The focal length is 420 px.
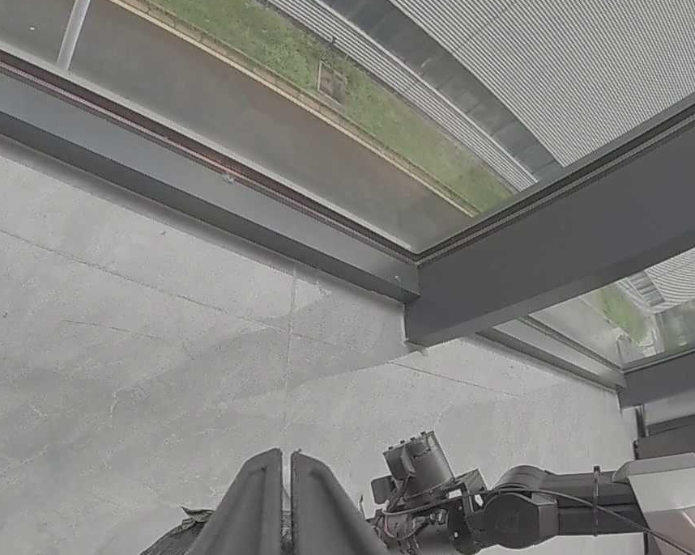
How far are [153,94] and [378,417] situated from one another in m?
0.587

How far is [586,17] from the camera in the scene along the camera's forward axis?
397 mm

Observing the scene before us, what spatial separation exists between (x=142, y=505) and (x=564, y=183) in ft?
2.374

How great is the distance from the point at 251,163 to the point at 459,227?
0.382 meters

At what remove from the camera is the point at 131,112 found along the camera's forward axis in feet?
1.579

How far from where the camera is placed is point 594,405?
1.438 metres

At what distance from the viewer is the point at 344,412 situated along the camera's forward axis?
63.1cm

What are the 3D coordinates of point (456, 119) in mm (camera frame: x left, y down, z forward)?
(-150, -208, 537)

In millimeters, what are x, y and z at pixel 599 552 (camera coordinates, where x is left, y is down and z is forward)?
(-846, 905, 1168)

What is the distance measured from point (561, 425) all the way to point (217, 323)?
110.9cm

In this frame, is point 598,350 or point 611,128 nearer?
point 611,128

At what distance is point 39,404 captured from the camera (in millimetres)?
350

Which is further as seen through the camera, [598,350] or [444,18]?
[598,350]

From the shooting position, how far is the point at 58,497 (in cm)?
33.3

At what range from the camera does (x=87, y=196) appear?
0.454 meters

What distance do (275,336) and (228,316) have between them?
7.8 centimetres

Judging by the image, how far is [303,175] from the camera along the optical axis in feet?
2.029

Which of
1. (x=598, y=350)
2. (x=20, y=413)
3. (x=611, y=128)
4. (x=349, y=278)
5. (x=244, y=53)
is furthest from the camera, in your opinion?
(x=598, y=350)

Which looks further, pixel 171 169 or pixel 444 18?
pixel 171 169

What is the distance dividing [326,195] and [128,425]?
441 millimetres

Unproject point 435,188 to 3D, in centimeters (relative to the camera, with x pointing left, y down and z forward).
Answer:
(-14.2, -13.9, 66.1)

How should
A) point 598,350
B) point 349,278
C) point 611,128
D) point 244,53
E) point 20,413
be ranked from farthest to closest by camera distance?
1. point 598,350
2. point 349,278
3. point 611,128
4. point 244,53
5. point 20,413

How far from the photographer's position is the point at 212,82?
1.512 feet
